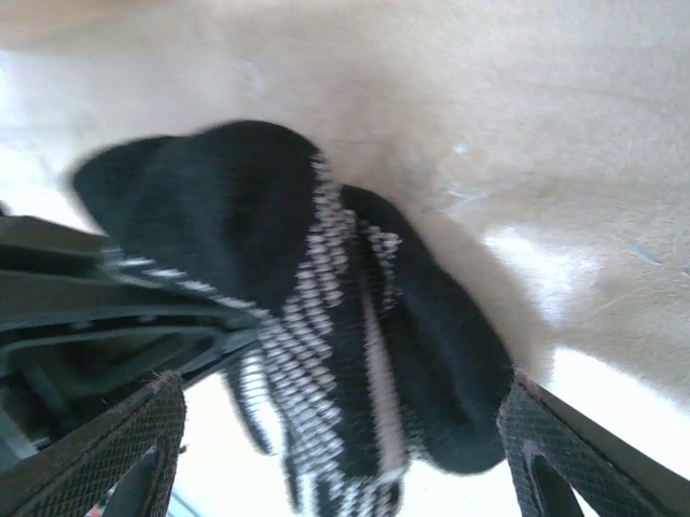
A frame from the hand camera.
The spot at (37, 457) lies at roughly 62 millimetres from the camera.
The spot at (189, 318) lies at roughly 120 millimetres from the camera.
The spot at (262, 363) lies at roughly 116 millimetres from the camera.
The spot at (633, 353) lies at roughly 99 millimetres from the camera.
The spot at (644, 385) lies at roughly 99 millimetres from the camera.
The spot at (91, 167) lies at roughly 98 millimetres from the camera.
